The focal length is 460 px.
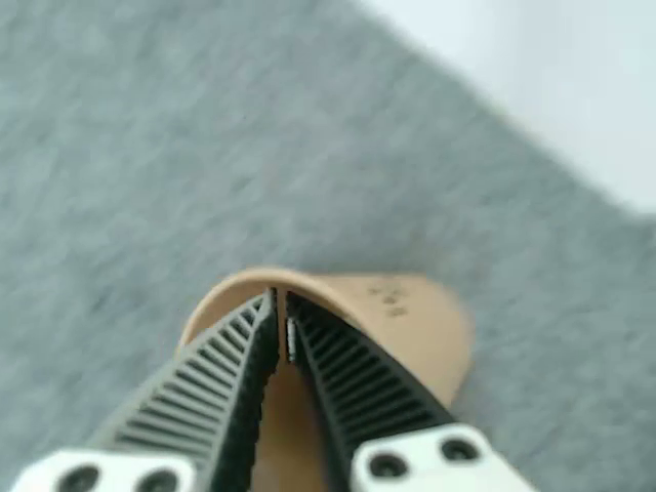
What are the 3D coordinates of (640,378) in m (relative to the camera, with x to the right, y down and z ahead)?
(0.169, 0.070, 0.251)

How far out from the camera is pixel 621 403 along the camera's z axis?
24.4 centimetres

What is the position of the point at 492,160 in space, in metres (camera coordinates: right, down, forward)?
(0.093, -0.050, 0.263)

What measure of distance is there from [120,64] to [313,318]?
17.3cm

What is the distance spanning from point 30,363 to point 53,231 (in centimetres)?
5.3

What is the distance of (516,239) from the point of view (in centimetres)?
25.6

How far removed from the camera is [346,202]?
235 mm

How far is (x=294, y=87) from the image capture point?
24.3cm

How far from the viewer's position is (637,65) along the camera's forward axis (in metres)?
0.232

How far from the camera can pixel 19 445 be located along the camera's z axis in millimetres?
171

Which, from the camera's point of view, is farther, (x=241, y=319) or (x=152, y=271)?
(x=152, y=271)

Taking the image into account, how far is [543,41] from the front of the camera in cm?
25.3

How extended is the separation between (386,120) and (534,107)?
0.290 feet

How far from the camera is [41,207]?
195 mm

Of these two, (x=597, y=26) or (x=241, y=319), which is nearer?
(x=241, y=319)

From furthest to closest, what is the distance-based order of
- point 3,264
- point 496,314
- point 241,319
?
1. point 496,314
2. point 3,264
3. point 241,319

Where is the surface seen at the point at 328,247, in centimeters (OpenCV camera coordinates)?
(0.0, -0.1, 22.6)

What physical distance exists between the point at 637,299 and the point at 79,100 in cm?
30.9

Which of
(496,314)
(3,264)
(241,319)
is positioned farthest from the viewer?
(496,314)

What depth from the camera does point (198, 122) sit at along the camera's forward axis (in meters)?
0.225

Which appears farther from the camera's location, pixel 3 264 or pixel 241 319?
pixel 3 264

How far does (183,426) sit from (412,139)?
0.674ft

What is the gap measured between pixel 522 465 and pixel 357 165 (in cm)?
16.8
